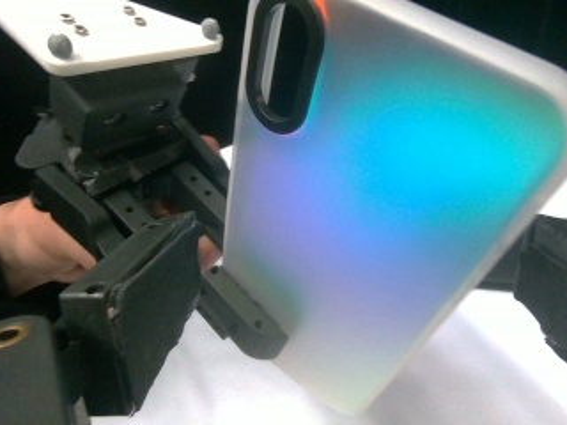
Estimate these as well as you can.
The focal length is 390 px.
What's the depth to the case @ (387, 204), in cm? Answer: 9.1 cm
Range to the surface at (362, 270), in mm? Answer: 106 mm
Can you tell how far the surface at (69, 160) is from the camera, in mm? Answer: 166 mm
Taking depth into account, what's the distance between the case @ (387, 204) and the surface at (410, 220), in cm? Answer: 0.7 cm
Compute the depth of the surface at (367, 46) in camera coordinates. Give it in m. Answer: 0.077 m
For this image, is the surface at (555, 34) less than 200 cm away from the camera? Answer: yep
